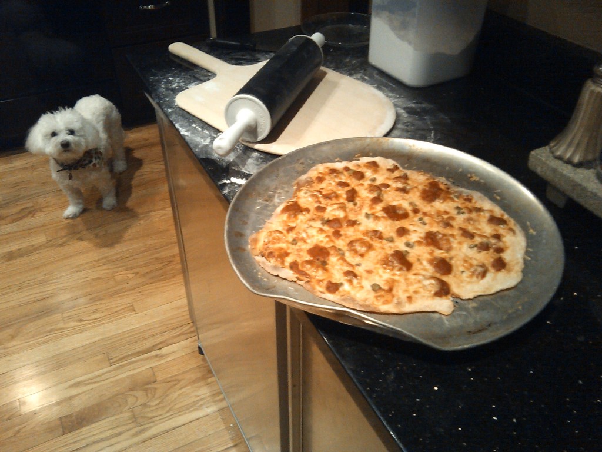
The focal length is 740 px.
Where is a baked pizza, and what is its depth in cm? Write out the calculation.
Position in the image: (389, 239)
Edges: (254, 233), (524, 253)
Apparent span = sqrt((524 - 254)^2 + (253 - 233)^2) = 271 px
Physical span: about 33.1 cm
Depth = focal length * physical span / apparent span = 740 * 33.1 / 271 = 90.4 cm
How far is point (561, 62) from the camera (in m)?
1.128
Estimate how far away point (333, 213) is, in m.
0.957
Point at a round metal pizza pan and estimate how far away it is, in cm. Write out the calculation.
Position in the image: (407, 325)
Edges: (229, 207), (561, 272)
Apparent span = sqrt((561 - 229)^2 + (272 - 207)^2) = 338 px
Physical span: about 40.3 cm
Depth = focal length * physical span / apparent span = 740 * 40.3 / 338 = 88.2 cm
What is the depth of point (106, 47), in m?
2.256
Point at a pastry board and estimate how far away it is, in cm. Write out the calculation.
Position in the image: (303, 116)
Edges: (180, 93), (393, 122)
Apparent span = sqrt((393 - 180)^2 + (122 - 93)^2) = 215 px
Physical span: about 34.1 cm
Depth = focal length * physical span / apparent span = 740 * 34.1 / 215 = 117.4 cm
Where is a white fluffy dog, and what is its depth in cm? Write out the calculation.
Position in the image: (82, 149)
Edges: (76, 103), (80, 212)
Apparent span = sqrt((80 - 76)^2 + (212 - 103)^2) = 109 px
Physical span: about 29.1 cm
Depth = focal length * physical span / apparent span = 740 * 29.1 / 109 = 197.6 cm
